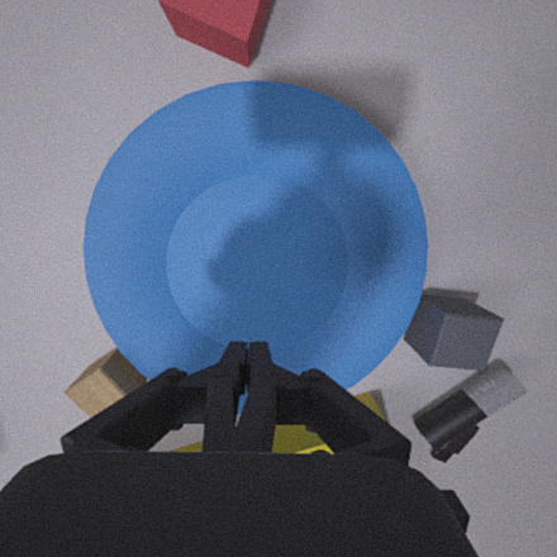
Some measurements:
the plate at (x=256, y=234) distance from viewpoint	168 mm
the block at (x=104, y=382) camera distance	161 mm
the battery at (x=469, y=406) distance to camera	198 mm
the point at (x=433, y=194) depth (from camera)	173 mm
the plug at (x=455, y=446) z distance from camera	220 mm
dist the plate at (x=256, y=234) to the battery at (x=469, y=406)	179 mm
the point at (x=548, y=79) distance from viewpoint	160 mm
